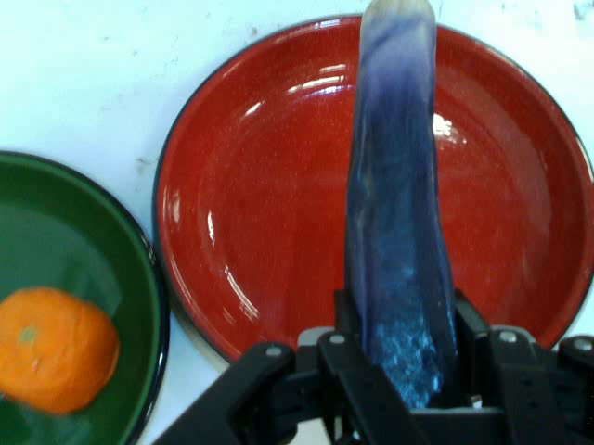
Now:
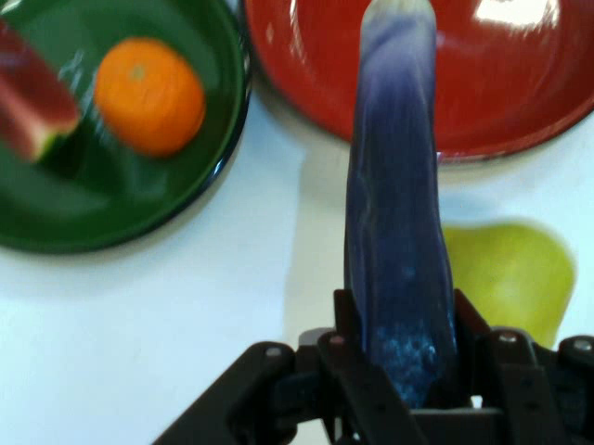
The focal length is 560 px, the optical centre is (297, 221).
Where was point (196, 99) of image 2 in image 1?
[105, 348]
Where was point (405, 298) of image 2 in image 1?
moved
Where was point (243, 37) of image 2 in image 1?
[159, 263]
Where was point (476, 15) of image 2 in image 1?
hidden
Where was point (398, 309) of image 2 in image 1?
moved
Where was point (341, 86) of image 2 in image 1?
[278, 303]
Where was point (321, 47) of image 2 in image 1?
[252, 258]
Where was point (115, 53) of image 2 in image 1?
[0, 313]
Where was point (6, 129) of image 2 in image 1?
out of view
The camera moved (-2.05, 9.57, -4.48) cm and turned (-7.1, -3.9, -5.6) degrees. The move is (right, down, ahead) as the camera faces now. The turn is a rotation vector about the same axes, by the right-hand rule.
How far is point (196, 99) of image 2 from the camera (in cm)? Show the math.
Same point in image 1: (105, 348)
Lens distortion: small
With the camera's turn undone = (105, 348) rotated by (7.1, 3.9, 5.6) degrees = (142, 258)
Disparity in y = 258 − 99 = 159 px
Pixels from centre = 258 − 221 = 37 px
Depth = (focal length × move down − pixels from centre × move ahead) / disparity = (560 × 9.57 − 37 × (-4.48)) / 159 = (5359.2 − (-165.76)) / 159 = 5524.96 / 159 = 34.7 cm
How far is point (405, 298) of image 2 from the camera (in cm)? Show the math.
Same point in image 1: it moved, so can't triangulate
Depth ≈ 15.4 cm
